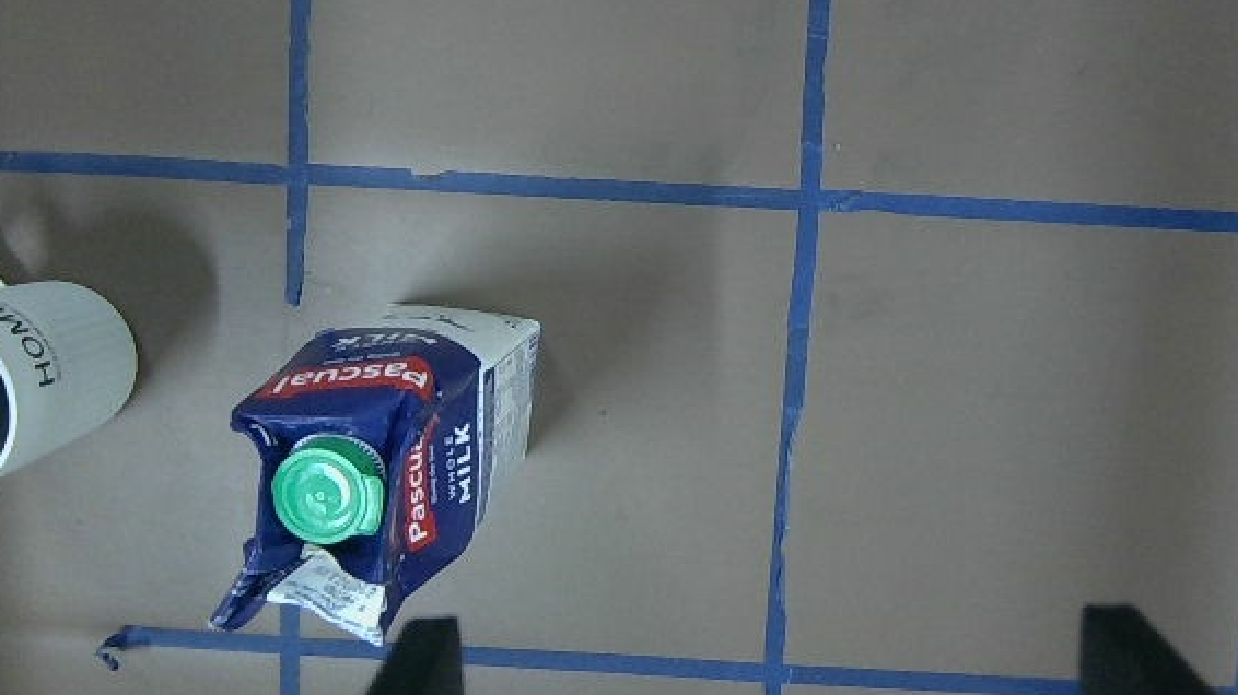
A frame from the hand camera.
**To pick up the green cap, how wide is it across?
A: 2.5 in B: 0.7 in C: 0.4 in D: 1.4 in**
D

**the depth at the green cap?
A: 12.0 in B: 17.0 in**
A

